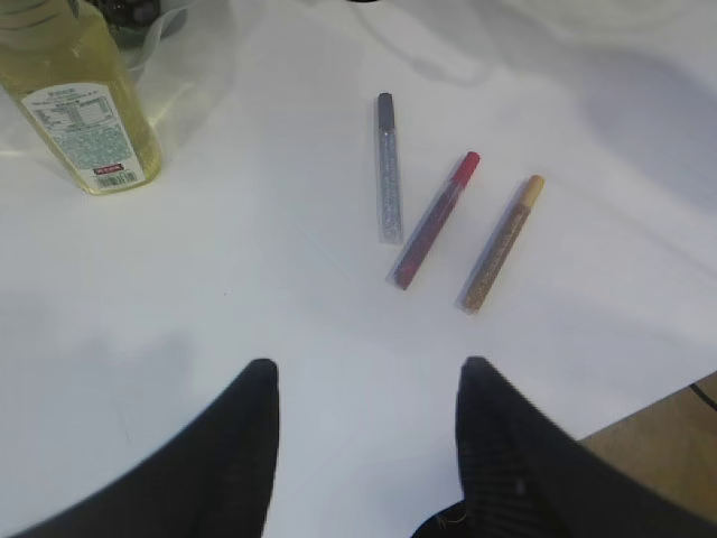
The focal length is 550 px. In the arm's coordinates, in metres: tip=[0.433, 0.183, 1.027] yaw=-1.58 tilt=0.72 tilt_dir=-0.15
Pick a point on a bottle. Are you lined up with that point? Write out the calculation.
Bottle: at (77, 101)
Spot straight below the gripper: (314, 432)
Error right in the picture ≈ -0.143 m
Error up in the picture ≈ 0.170 m
Picture right, in the arm's axes = (cos(yaw), sin(yaw)) = (cos(-1.58), sin(-1.58)) = (-0.009, -1.000)
Picture up, in the arm's axes = (-sin(yaw), cos(yaw)) = (1.000, -0.009)
Move = error right × picture right + error up × picture up = -0.143 × (-0.009, -1.000) + 0.170 × (1.000, -0.009) = (0.171, 0.141) m
New position = tip + move = (0.433, 0.183) + (0.171, 0.141) = (0.604, 0.324) m
Distance to move = √(0.171² + 0.141²) = 0.222 m
Lined up (within 0.02 m)? 0.222 ≥ 0.02, so no
